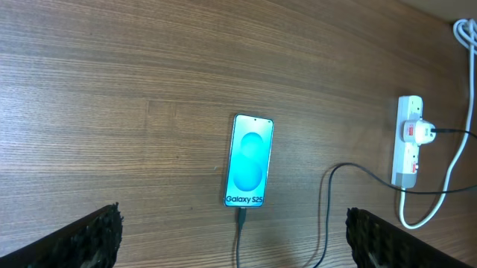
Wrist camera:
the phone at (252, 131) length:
6 inches
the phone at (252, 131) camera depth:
15 inches
